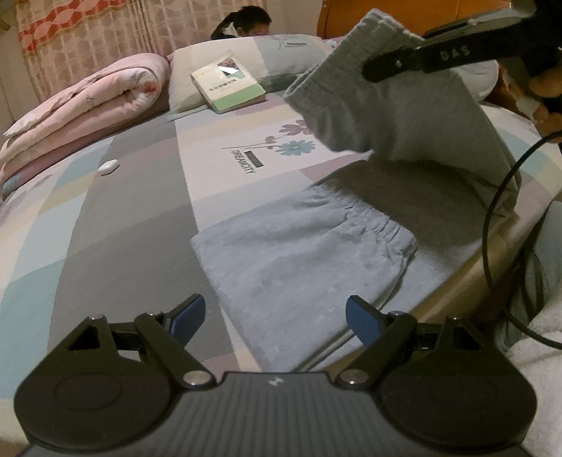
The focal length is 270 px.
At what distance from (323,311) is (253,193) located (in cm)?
21.8

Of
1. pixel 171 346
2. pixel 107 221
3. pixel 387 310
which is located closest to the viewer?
pixel 171 346

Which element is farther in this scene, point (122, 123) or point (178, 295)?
point (122, 123)

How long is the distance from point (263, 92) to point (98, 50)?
2.06 m

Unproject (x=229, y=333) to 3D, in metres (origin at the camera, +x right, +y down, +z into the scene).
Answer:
(-0.045, 0.091, 0.219)

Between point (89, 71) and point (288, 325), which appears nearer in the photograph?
point (288, 325)

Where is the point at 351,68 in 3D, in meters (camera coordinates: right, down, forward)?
(0.060, -0.136, 0.193)

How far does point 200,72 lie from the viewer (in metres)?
0.77

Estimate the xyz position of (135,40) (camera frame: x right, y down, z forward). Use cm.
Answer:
(-126.3, -166.8, 165.0)

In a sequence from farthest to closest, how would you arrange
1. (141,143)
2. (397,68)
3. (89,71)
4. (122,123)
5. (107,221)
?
1. (89,71)
2. (122,123)
3. (141,143)
4. (107,221)
5. (397,68)

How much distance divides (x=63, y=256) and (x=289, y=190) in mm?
382

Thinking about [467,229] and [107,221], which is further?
[107,221]

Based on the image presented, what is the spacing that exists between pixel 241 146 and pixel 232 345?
1.323 feet

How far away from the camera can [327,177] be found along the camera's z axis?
0.35m

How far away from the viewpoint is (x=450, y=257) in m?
0.24

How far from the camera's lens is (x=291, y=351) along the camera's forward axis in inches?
7.19

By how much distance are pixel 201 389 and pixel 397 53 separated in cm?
22.7

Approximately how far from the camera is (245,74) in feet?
2.53

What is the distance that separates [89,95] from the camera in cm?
70.1

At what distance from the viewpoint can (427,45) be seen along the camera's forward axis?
0.12 m

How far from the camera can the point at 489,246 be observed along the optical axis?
24.6cm

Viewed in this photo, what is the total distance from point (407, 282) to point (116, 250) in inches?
14.20

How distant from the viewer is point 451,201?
0.30 m
